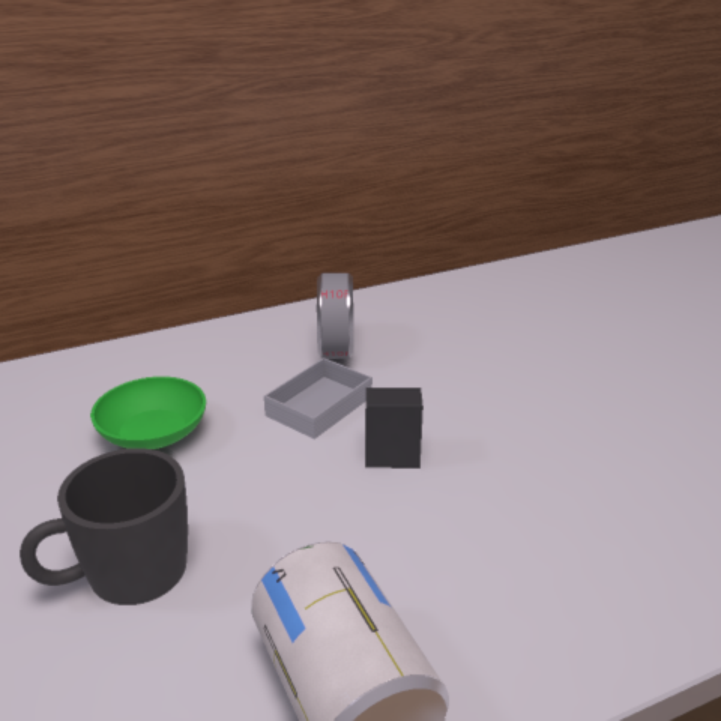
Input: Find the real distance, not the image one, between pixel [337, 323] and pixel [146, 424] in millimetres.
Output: about 198mm
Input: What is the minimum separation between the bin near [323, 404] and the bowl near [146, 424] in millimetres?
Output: about 51mm
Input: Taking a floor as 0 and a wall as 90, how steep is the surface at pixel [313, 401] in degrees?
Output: about 0°
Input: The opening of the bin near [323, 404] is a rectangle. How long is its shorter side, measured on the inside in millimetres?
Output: about 55mm
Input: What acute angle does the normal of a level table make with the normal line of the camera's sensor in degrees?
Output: about 59°
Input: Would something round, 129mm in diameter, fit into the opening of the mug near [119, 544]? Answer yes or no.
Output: no
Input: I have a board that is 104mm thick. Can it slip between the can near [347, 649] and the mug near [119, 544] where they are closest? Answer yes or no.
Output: no
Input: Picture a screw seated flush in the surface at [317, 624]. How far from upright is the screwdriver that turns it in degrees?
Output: about 25°
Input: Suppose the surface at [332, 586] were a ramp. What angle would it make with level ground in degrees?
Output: about 2°
